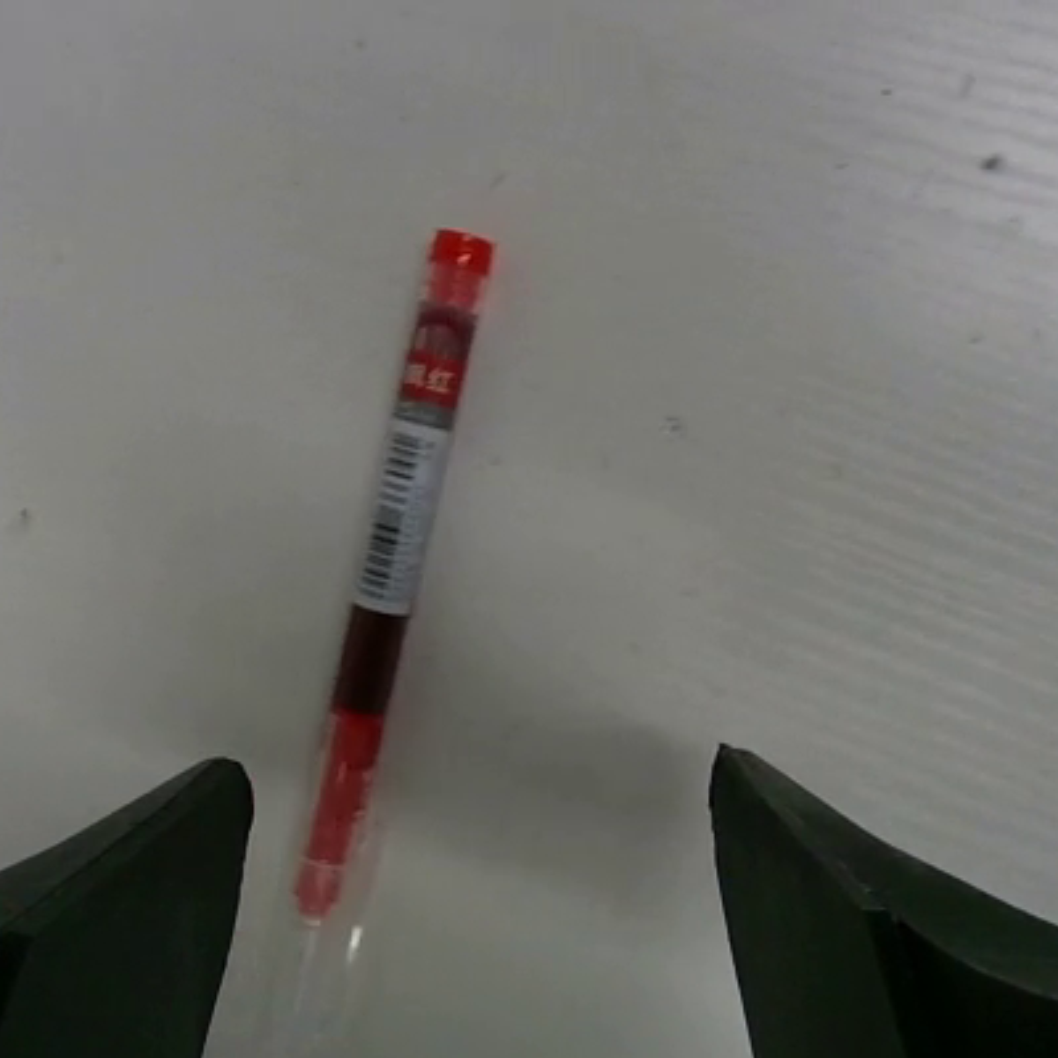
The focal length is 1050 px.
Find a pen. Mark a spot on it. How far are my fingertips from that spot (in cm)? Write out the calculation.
Where the fingertips would meet: pixel (478, 778), depth ≈ 14.9 cm
Pen: pixel (461, 257), depth ≈ 15.7 cm
Forward = object depth − fingertip depth = 15.7 − 14.9 = 0.8 cm
Right of the fingertips ≈ -0.3 cm
Down from the fingertips ≈ -7.7 cm
Distance = √(forward² + right² + down²) = √(0.8² + (-0.3)² + (-7.7)²) = 7.7 cm
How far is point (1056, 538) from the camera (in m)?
0.152
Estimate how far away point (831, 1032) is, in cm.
9.4
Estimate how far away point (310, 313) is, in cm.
16.5
